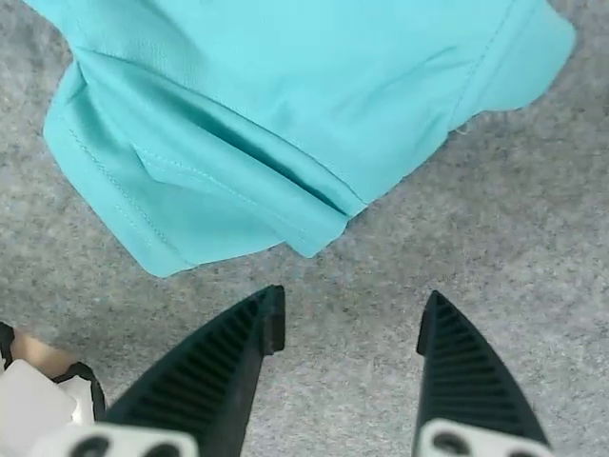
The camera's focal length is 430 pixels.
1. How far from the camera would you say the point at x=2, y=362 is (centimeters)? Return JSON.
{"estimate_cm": 24.1}
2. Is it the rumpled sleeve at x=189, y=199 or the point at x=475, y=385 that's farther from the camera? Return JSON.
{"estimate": "rumpled sleeve at x=189, y=199"}
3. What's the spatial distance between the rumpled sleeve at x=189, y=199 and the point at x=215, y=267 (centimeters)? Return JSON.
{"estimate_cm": 4.1}
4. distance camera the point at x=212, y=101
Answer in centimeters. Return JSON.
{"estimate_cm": 20.0}
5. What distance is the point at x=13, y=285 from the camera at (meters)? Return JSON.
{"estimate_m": 0.233}
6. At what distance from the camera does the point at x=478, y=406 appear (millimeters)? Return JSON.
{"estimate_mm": 82}
